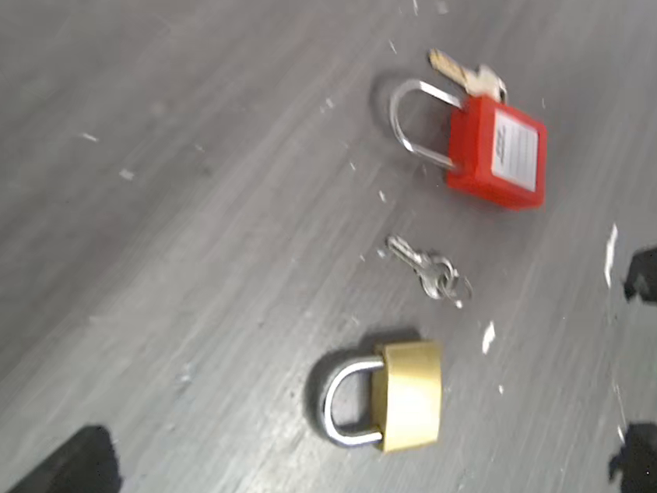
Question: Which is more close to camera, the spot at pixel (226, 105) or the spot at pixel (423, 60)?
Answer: spot at pixel (226, 105)

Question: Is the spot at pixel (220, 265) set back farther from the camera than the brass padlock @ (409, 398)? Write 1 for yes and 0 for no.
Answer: 0

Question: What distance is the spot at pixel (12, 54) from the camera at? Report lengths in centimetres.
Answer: 14.7

